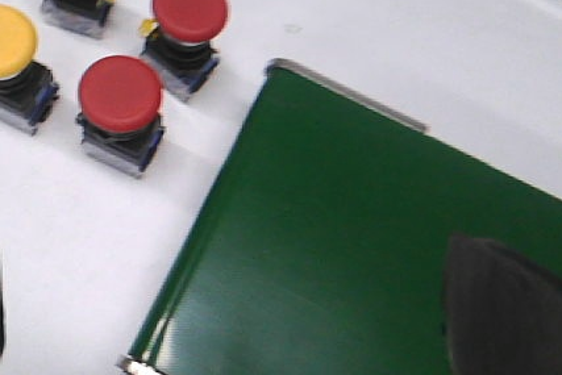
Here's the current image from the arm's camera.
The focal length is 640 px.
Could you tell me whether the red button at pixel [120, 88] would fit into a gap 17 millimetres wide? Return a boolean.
false
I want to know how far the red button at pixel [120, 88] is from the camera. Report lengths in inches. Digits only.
11.6
